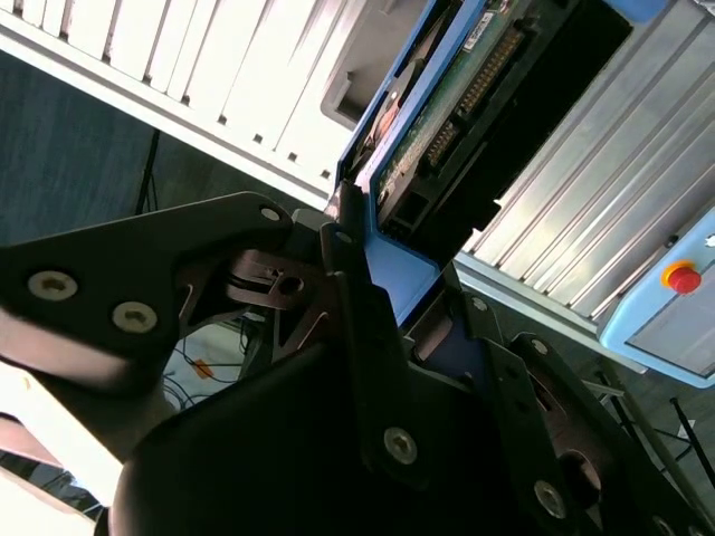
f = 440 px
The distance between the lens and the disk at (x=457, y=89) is 11.9 centimetres.
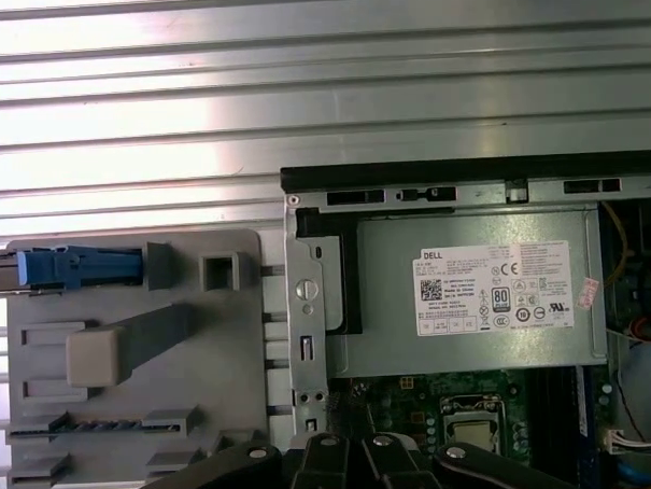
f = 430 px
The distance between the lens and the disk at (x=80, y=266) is 24.3 centimetres.
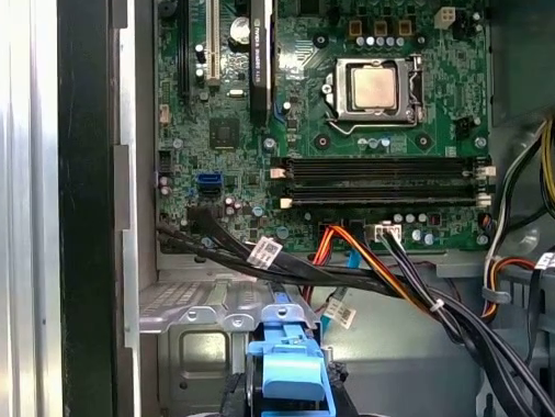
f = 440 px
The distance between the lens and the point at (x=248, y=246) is 25.3 centimetres.
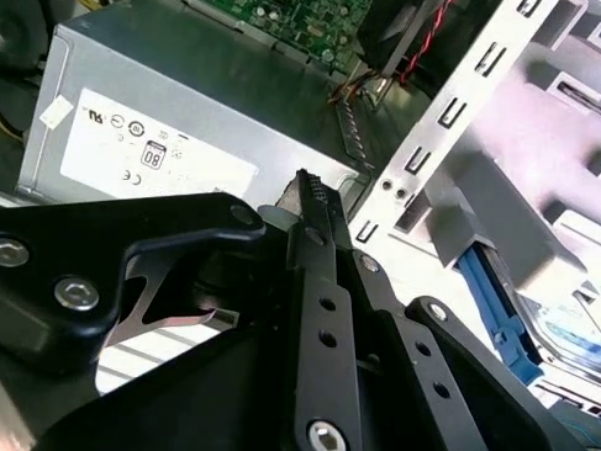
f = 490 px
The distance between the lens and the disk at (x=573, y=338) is 31.2 centimetres.
